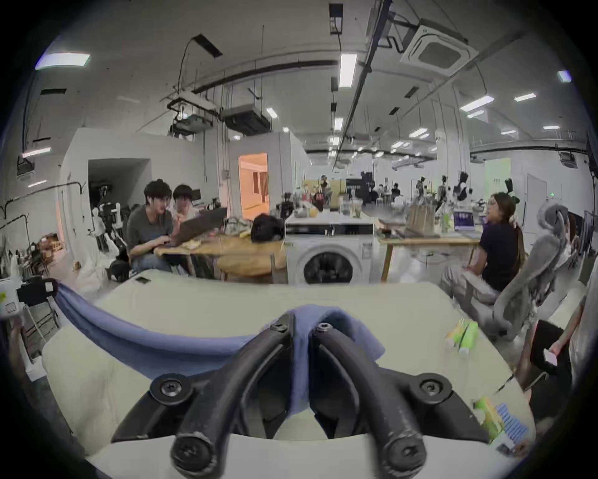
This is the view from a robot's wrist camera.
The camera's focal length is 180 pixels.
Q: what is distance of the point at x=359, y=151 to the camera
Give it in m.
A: ~7.124 m
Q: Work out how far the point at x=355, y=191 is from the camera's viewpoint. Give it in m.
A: ~7.407 m
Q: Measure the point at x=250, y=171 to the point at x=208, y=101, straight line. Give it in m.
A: ~3.011 m
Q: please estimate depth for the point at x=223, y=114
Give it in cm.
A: ~396.2 cm
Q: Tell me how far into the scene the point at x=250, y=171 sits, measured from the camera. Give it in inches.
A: ~231.0 in
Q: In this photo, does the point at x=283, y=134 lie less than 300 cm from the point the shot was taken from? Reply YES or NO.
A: NO
